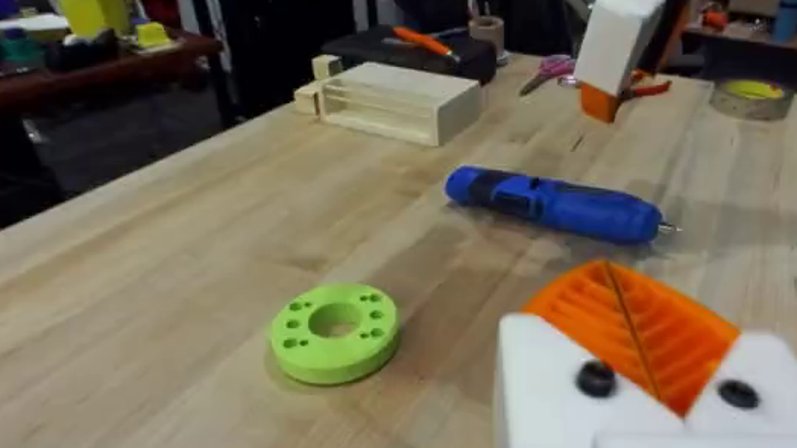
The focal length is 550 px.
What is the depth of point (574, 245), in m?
0.505
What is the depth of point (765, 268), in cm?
47.8
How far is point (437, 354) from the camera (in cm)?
39.0
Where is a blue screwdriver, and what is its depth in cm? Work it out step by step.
Pixel: (604, 214)
Edge pixels: (447, 183), (678, 229)
Size in the image = √((678 - 447)² + (229 - 183)²) = 236 px
Actual size ≈ 22.6 cm
Depth = focal length × actual size / size in the image = 550 × 22.6 / 236 = 52.7 cm
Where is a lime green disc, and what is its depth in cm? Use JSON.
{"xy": [334, 327], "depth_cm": 40.7}
